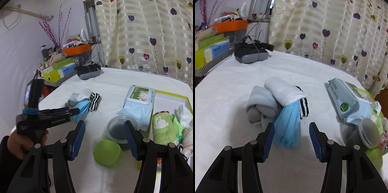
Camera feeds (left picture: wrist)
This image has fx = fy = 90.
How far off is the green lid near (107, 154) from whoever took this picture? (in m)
Close to 0.138 metres.

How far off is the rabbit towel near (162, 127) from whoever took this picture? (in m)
Close to 0.171 metres.

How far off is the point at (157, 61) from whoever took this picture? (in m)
Close to 0.564 metres.

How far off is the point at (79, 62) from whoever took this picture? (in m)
Close to 0.850 metres.

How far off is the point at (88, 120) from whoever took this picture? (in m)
Close to 0.290 metres.

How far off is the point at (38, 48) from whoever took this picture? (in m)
Close to 0.896 metres.

